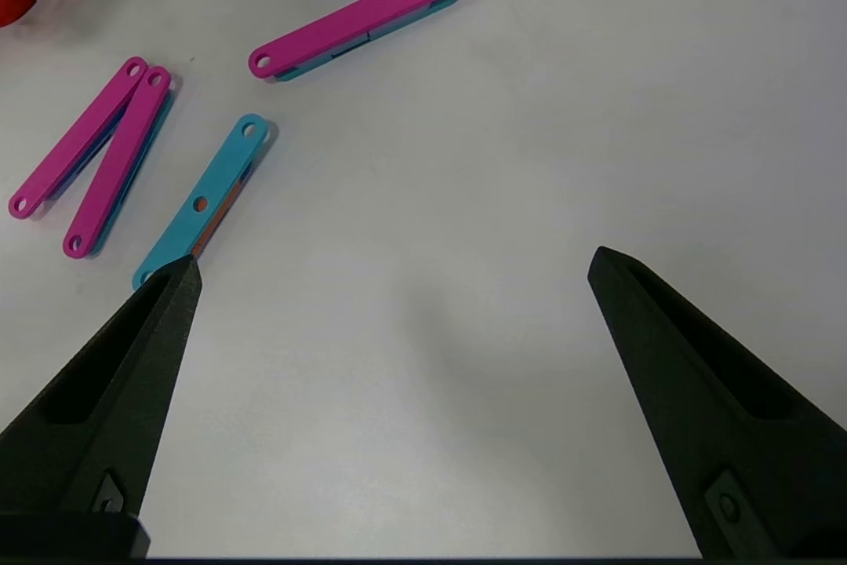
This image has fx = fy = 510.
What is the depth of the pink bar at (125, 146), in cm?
31.2
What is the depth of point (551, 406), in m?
0.220
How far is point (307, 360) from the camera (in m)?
0.255
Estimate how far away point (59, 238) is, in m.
0.322
